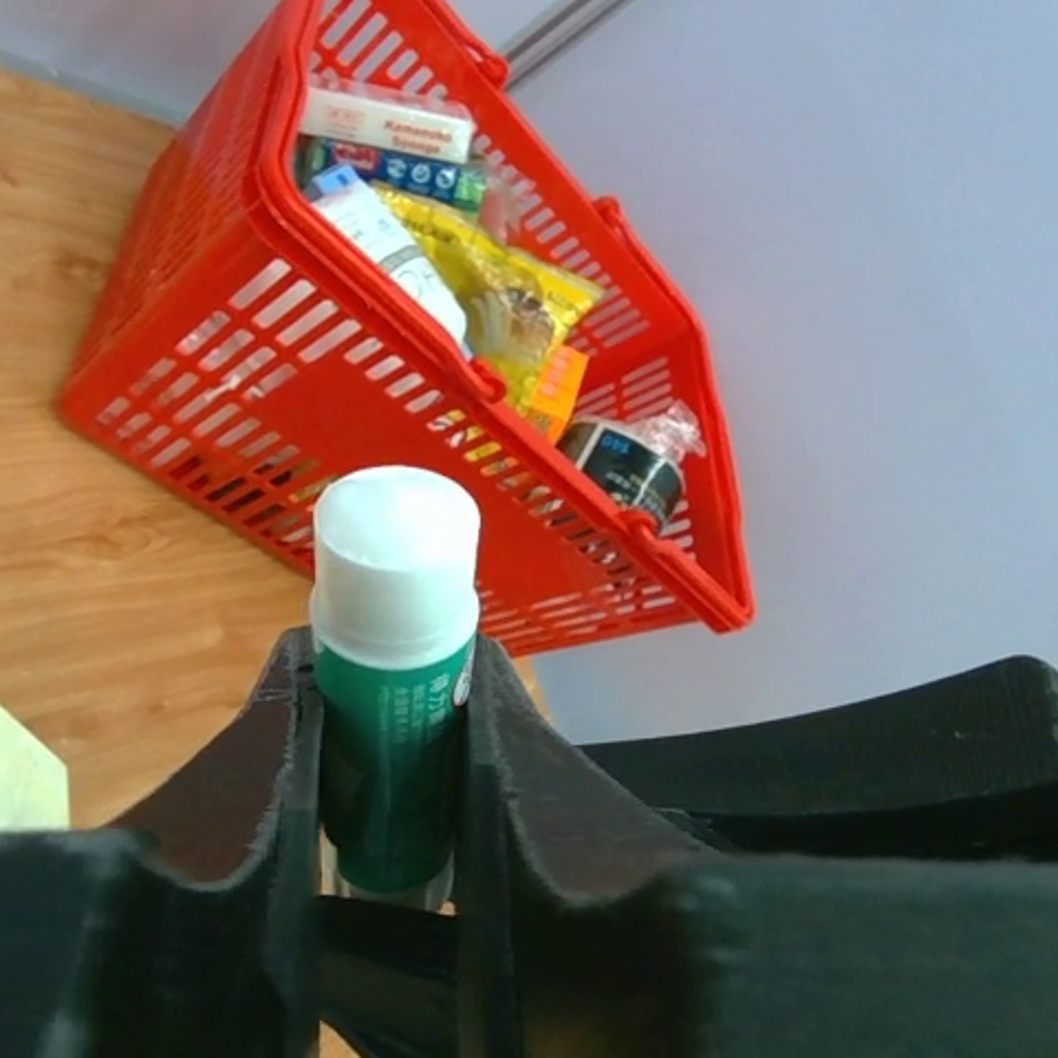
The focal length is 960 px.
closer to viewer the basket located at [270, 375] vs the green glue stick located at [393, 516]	The green glue stick.
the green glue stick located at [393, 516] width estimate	0.7 in.
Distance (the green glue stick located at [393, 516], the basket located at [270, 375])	16.2 in.
